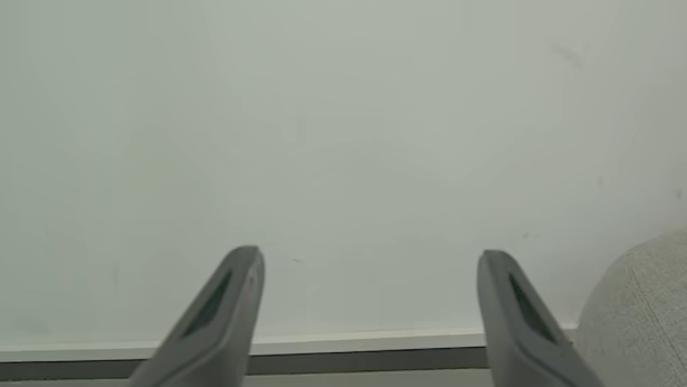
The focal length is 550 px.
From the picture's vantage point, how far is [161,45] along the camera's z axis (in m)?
0.65

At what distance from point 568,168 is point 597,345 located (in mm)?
288

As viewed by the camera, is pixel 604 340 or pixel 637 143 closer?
pixel 604 340

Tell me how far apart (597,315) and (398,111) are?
1.065 ft

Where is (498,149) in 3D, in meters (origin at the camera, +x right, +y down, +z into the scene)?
(0.180, -0.052, 0.635)

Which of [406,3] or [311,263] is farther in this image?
[311,263]

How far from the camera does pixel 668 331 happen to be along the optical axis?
0.33m

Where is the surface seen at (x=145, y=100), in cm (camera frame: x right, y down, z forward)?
(-23.9, -11.2, 68.4)

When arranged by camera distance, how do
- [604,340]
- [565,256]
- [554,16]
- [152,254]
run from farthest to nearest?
[152,254] > [565,256] > [554,16] > [604,340]

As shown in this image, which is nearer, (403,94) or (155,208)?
(403,94)

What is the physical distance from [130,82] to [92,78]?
49mm

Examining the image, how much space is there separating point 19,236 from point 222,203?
317 mm

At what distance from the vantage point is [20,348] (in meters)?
0.88

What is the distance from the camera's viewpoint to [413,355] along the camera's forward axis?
2.504 ft

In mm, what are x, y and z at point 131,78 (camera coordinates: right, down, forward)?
(-253, -136, 676)

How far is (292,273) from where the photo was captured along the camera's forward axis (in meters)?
0.75

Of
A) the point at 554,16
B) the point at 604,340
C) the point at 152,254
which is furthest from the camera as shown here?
the point at 152,254

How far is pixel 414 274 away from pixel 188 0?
1.400ft

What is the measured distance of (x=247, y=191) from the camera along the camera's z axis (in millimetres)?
712

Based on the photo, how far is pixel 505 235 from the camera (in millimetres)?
676

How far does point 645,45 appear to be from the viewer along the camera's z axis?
564 mm

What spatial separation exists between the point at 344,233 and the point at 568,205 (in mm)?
281

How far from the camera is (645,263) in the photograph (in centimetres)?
39.5
